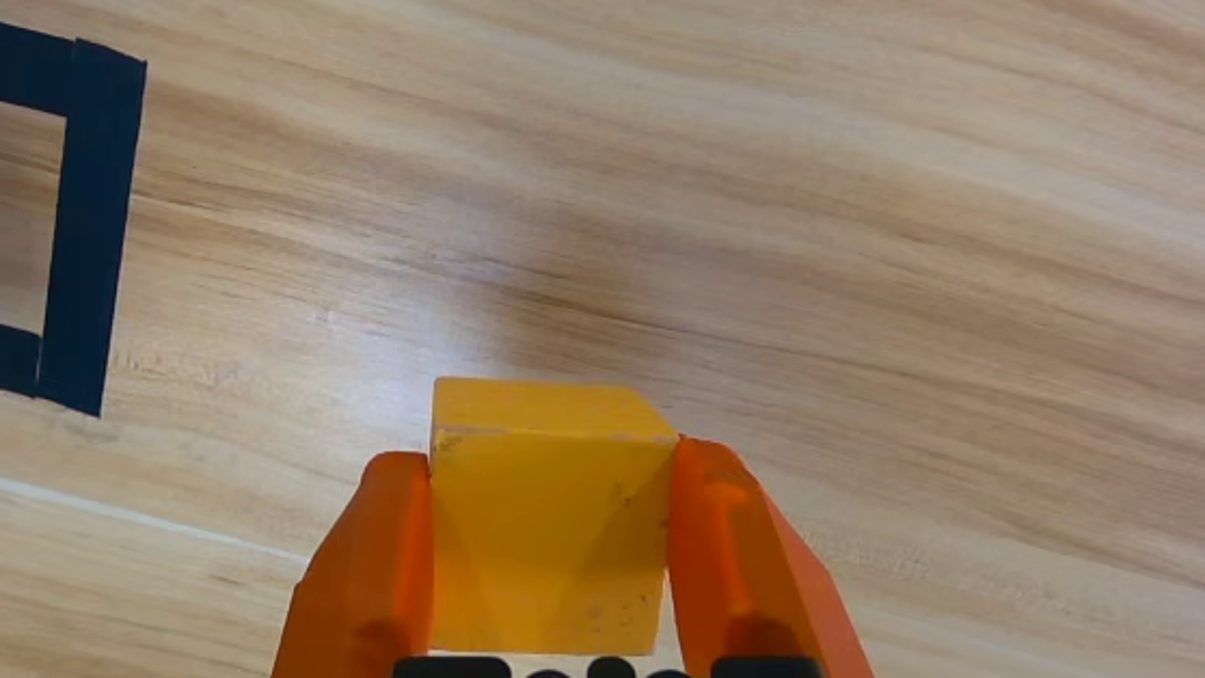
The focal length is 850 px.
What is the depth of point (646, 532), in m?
0.142
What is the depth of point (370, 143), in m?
0.228
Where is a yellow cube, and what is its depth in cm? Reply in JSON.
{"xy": [549, 471], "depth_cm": 13.7}
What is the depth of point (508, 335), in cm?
24.1
